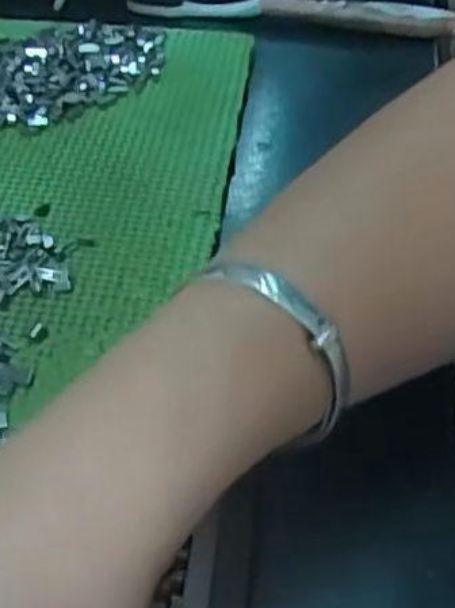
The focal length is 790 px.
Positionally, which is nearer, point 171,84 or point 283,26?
point 171,84

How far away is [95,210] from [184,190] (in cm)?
3.9

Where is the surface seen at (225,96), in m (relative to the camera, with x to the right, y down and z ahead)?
(-0.002, -0.096, 0.389)

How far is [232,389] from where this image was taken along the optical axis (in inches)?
7.24

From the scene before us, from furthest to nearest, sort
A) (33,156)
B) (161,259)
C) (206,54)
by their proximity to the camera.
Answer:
(206,54) → (33,156) → (161,259)

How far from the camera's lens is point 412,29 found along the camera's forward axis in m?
0.44

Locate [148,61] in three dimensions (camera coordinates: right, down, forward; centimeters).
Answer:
(-4.0, -11.7, 40.6)

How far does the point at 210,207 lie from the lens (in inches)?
13.21

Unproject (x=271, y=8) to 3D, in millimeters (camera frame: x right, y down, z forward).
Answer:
(22, -154, 448)

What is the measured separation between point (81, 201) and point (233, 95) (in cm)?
10.0

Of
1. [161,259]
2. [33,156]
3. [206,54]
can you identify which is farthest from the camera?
[206,54]

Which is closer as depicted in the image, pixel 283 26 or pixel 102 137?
pixel 102 137

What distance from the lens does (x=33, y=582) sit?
0.474ft

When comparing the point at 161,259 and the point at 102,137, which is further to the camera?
the point at 102,137

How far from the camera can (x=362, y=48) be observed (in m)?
0.44

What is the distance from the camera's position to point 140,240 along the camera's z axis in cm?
32.0

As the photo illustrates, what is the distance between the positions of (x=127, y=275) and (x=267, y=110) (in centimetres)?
13.5

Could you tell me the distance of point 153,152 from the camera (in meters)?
0.36

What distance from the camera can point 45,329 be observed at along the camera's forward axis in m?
0.28

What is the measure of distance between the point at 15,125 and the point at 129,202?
0.256 feet

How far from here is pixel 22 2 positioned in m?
0.46

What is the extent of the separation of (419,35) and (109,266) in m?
0.23

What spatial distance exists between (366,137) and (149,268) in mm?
98
